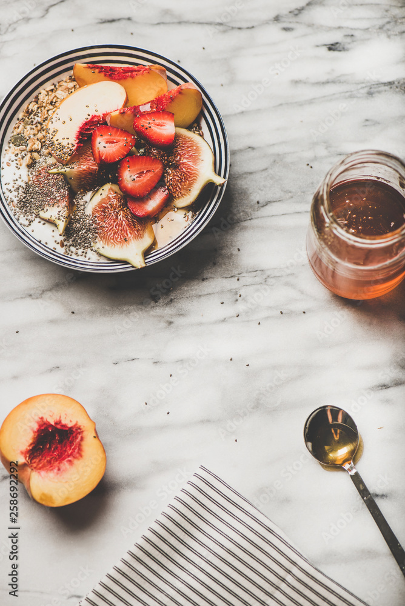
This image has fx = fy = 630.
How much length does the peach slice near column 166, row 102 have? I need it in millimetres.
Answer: Around 62 mm.
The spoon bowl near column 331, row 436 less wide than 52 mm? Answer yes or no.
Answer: Yes.
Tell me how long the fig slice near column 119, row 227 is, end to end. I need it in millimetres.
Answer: Around 56 mm.
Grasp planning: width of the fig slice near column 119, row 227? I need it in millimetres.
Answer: Around 38 mm.
